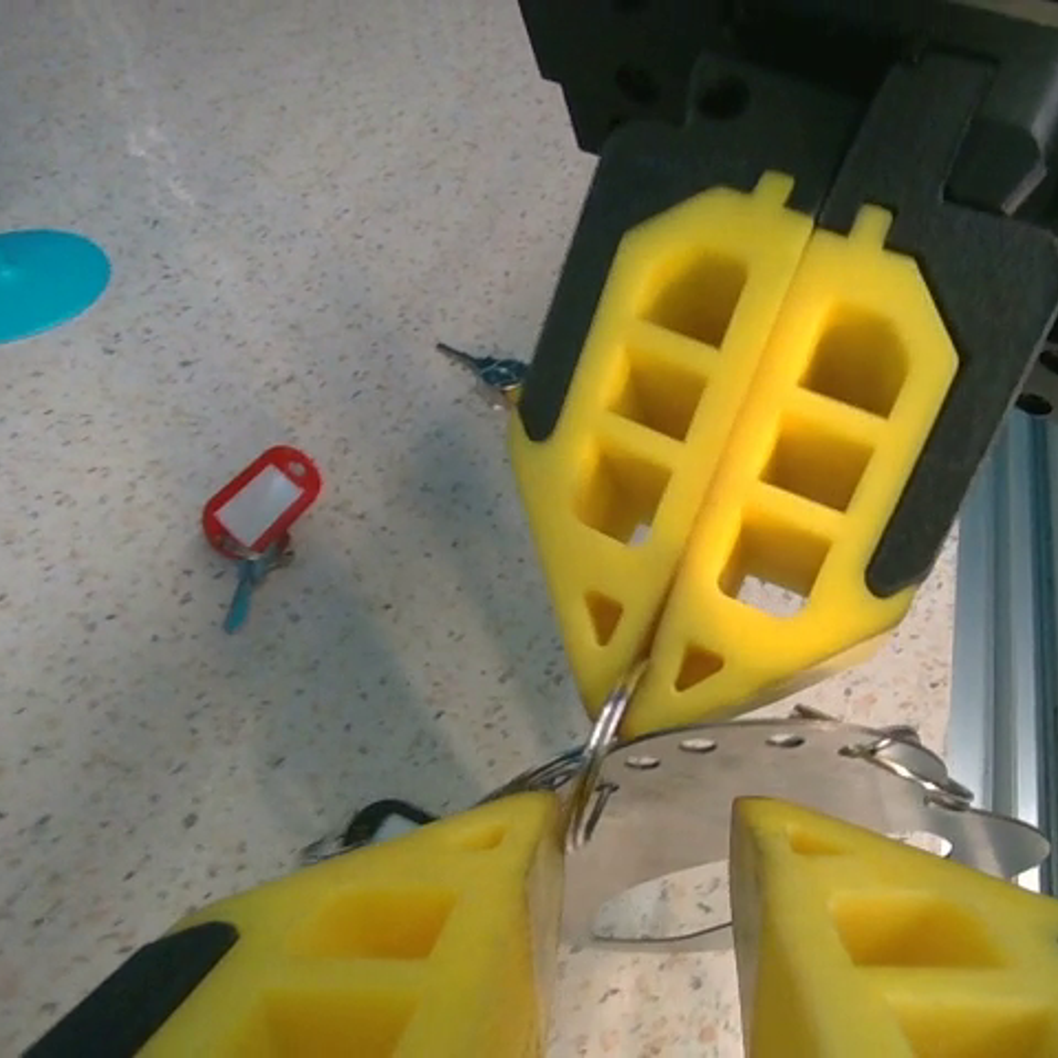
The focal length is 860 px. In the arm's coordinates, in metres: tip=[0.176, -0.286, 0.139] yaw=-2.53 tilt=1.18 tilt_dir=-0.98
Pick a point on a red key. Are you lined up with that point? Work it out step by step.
Red key: at (263, 508)
Going straight down, the gripper lands at: (616, 1051)
Gap right in the image ~ -0.115 m
Gap up in the image ~ 0.141 m
Image right, in the arm's axes = (cos(yaw), sin(yaw)) = (cos(-2.53), sin(-2.53)) = (-0.819, -0.574)
Image up, in the arm's axes = (-sin(yaw), cos(yaw)) = (0.574, -0.819)
Move = gap right * image right + gap up * image up = -0.115 * (-0.819, -0.574) + 0.141 * (0.574, -0.819) = (0.175, -0.049) m
New position = tip + move = (0.176, -0.286) + (0.175, -0.049) = (0.351, -0.335) m
Distance to move = sqrt(0.175**2 + (-0.049)**2) = 0.182 m
Lined up (within 0.02 m)? 0.182 >= 0.02, so no
